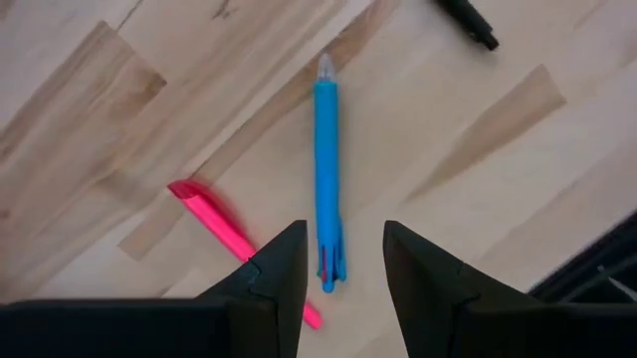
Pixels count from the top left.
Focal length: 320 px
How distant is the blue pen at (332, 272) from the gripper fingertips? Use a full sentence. Measured at the fingertips, my distance to the blue pen at (332, 272) is 11 centimetres.
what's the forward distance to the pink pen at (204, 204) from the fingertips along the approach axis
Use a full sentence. To be level with the pink pen at (204, 204), the gripper must still advance 8 centimetres.
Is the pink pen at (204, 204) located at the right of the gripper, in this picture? no
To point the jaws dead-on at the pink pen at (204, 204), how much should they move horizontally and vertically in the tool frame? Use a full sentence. Aligning the claw with the pink pen at (204, 204) in the gripper frame takes 8 centimetres to the left and 2 centimetres down.
